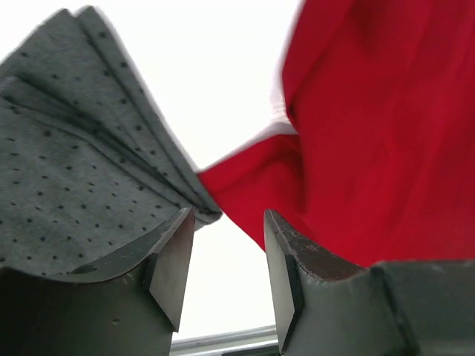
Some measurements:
[request] Does the grey skirt near (x=67, y=185) need to be pushed right or left to be horizontally centred in the photo?
[reply] right
[request] Consider the red skirt near (x=371, y=148). Is the grey skirt near (x=67, y=185) to its right or its left in the image?
[reply] left
